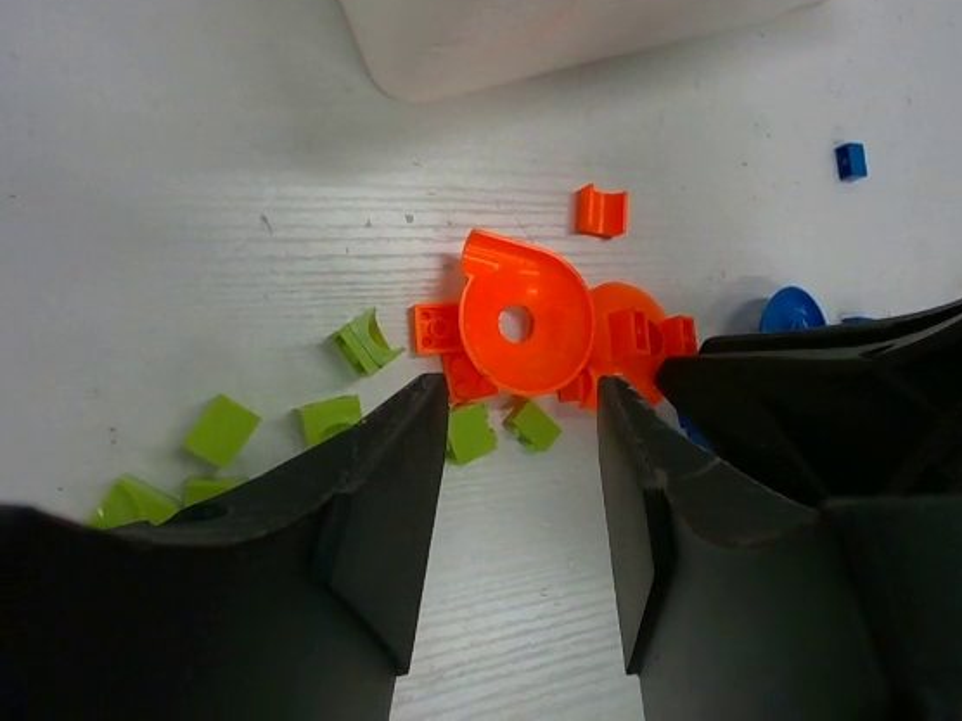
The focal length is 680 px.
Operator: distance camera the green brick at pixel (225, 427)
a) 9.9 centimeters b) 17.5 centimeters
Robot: b)
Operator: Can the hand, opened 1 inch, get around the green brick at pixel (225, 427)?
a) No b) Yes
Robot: b)
